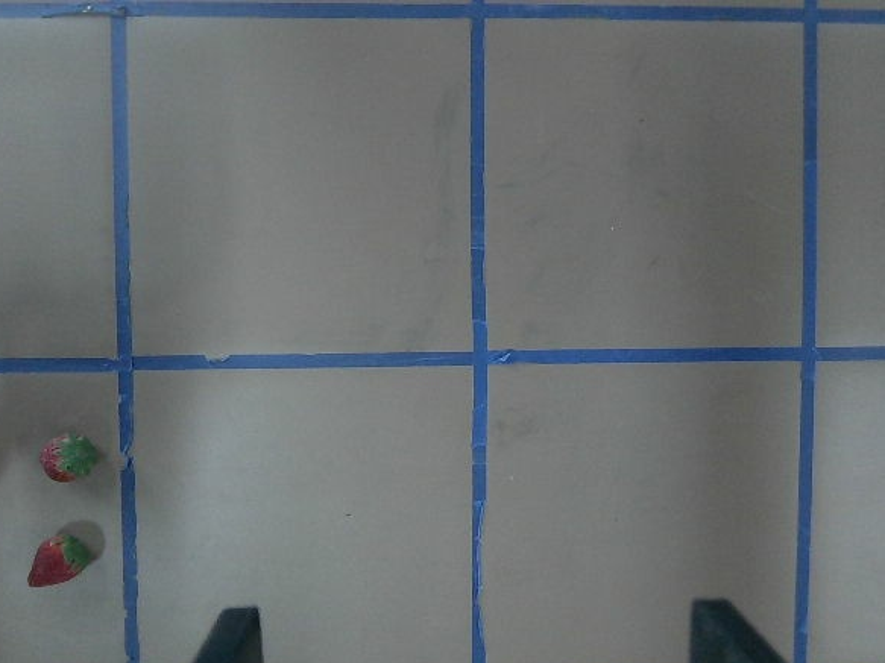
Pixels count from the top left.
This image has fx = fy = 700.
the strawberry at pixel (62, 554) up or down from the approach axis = down
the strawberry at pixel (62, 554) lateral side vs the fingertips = left
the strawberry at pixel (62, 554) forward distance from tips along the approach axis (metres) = 0.296
